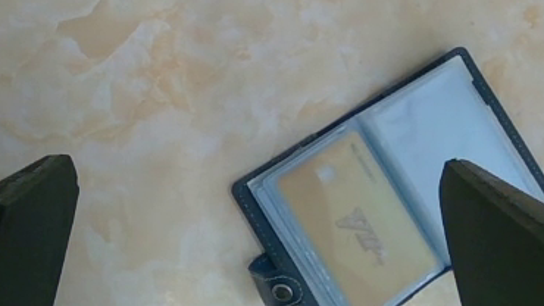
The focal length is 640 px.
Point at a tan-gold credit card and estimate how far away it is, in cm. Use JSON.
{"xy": [353, 215], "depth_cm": 33.7}
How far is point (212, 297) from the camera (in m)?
0.33
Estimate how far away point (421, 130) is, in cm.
34.7
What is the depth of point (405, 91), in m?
0.35
